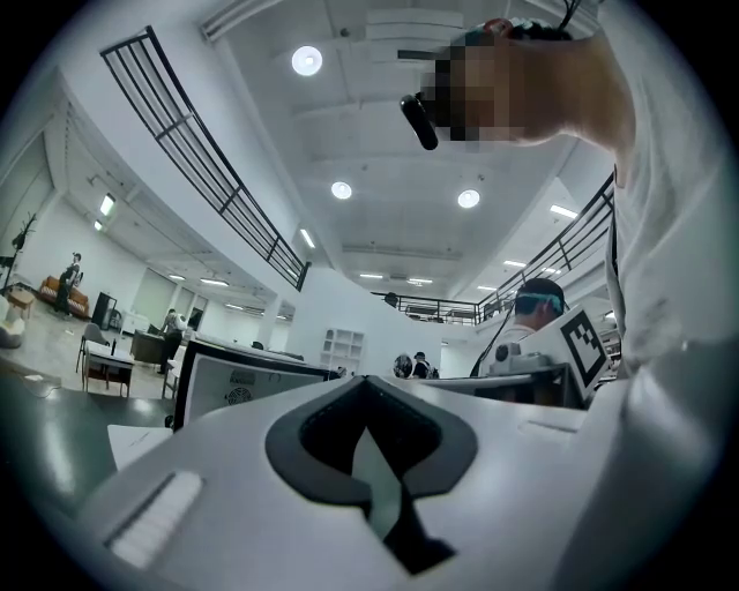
Prompt: What distance is the spot at (x=463, y=368) from the camera at? Roughly is fine.
Response: That's 5.5 meters.

Prompt: Tell me the distance from the viewpoint to the spot at (x=515, y=215). Roughly is fine.
Response: It's about 4.0 meters away.

Prompt: Which object has the greater depth, the spot at (x=393, y=167) or the spot at (x=405, y=221)?
Response: The spot at (x=405, y=221) sits farther back.

Prompt: Along the viewing direction, how far away is the spot at (x=458, y=155)? Roughly is fine.
Response: Somewhere near 3.3 meters.

